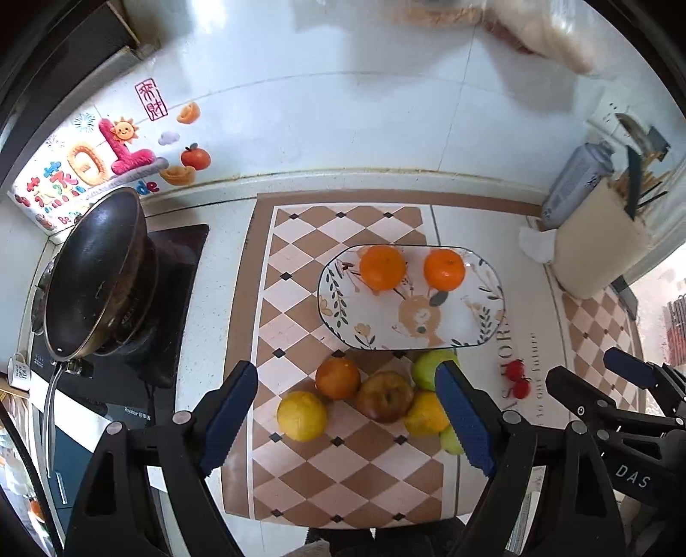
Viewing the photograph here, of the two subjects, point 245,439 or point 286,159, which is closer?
point 245,439

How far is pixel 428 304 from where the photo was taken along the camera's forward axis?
369 millimetres

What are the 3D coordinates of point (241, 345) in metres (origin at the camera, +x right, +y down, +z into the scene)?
(-0.151, 0.079, 0.358)

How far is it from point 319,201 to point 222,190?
0.644 ft

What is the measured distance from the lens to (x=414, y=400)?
0.28 meters

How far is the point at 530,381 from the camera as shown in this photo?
1.045ft

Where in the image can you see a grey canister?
(575,182)

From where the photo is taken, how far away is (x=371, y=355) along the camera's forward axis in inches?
13.77

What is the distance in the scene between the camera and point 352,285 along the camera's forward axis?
0.38 metres

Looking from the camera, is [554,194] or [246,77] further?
[554,194]

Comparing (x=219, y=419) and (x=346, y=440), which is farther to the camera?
(x=346, y=440)

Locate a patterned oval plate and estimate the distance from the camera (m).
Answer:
[480, 319], 0.352 m

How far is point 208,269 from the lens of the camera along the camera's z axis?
413 millimetres

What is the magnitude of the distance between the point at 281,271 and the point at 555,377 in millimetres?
378

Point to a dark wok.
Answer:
(92,274)

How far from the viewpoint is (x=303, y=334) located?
36.4cm

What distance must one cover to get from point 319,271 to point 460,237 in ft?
0.83

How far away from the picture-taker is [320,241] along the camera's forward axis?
16.77 inches

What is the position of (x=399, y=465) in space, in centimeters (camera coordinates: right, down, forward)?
(7.2, 23.0, 28.6)

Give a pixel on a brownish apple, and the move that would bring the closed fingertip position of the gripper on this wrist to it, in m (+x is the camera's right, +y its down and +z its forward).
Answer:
(385, 396), offset (0.046, 0.084, 0.146)

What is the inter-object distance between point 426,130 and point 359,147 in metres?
0.12
